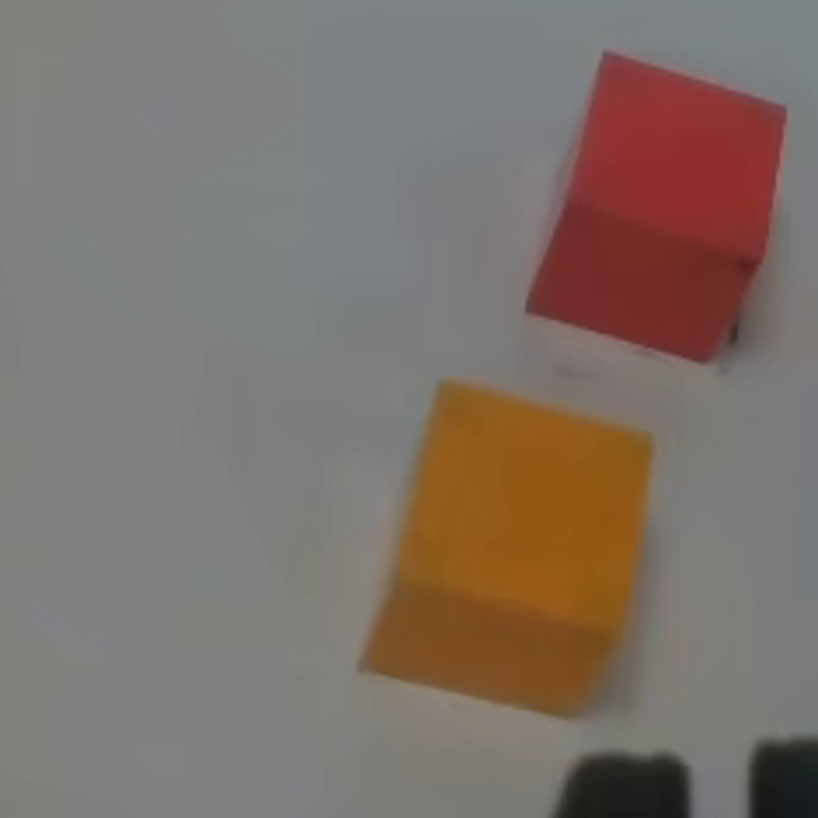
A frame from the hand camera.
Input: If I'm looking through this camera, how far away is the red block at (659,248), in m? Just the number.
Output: 0.405
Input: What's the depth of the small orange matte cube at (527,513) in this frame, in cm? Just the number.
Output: 35.6
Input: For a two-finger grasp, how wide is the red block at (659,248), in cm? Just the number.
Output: 4.0
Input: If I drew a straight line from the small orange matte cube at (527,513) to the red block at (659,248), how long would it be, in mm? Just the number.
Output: 71
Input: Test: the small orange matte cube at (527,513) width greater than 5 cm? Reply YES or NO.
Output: NO
